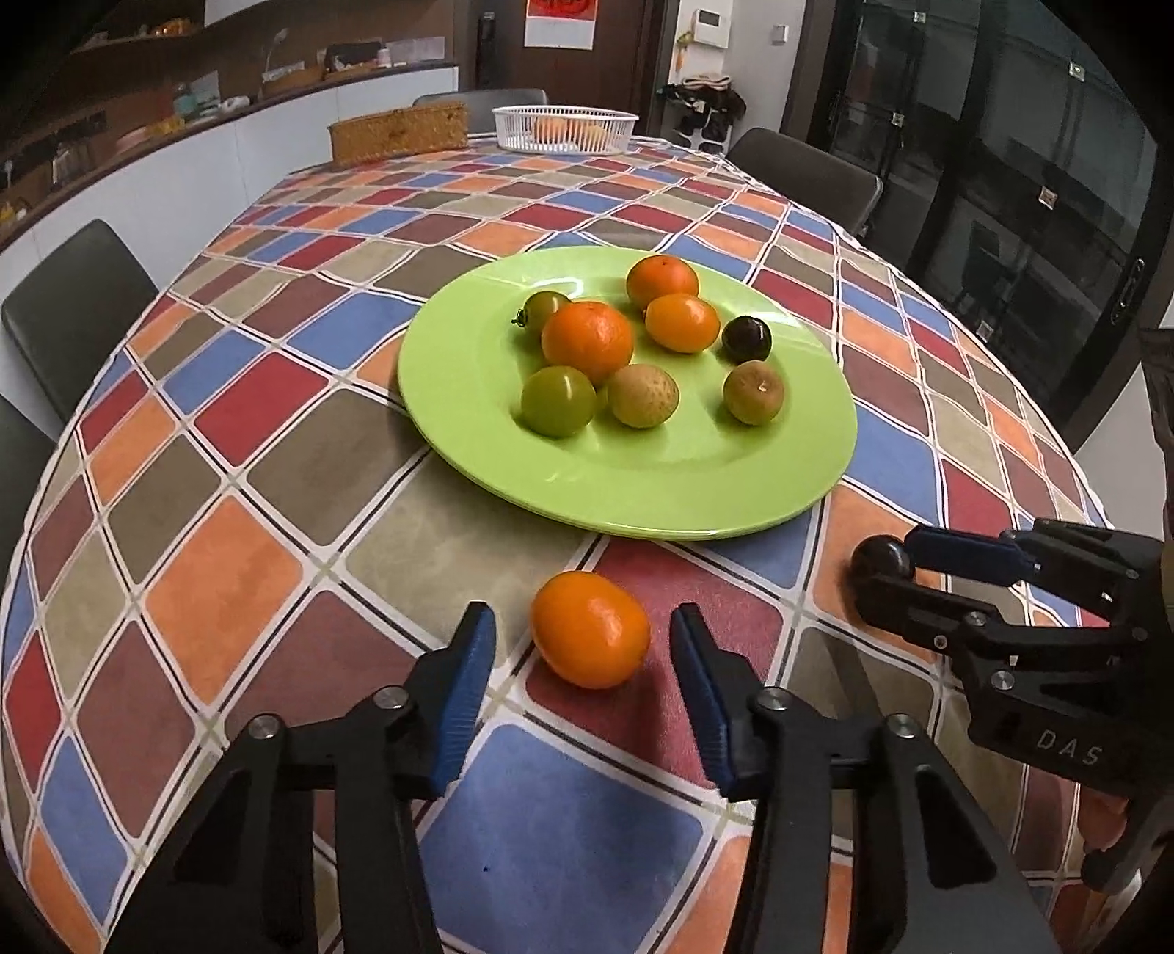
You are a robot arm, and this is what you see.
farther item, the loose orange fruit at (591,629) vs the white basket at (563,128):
white basket
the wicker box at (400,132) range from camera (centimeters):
54.7
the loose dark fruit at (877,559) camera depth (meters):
0.140
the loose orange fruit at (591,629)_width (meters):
0.034
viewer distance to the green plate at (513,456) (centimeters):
15.6
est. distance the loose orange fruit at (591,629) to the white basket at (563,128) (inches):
30.4
